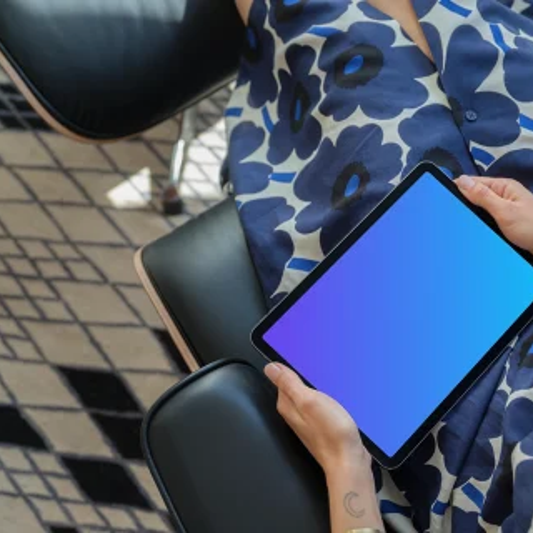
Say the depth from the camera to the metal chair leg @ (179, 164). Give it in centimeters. About 185.6 cm.
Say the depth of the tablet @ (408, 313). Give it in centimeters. About 136.0 cm.
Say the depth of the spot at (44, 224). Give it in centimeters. About 187.1 cm.
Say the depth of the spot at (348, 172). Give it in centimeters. About 141.2 cm.
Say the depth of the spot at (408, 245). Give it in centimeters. About 136.7 cm.
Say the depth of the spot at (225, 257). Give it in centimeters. About 143.9 cm.
